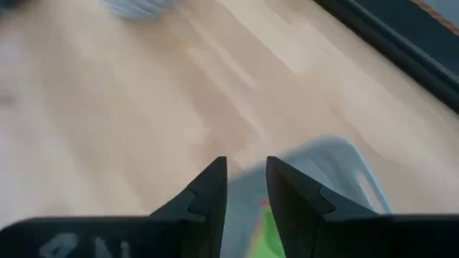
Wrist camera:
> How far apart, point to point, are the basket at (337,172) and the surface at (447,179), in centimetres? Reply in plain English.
roughly 11.6 cm
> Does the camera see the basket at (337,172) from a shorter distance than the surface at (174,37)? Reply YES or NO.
YES
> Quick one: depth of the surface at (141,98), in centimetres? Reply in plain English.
Looks like 35.5 cm.
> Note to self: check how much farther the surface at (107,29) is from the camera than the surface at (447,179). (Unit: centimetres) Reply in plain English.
13.9 cm farther.
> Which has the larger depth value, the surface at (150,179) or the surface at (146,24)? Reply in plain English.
The surface at (146,24) is more distant.
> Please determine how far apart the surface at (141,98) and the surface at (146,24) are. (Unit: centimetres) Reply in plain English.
Straight line: 12.9 cm.
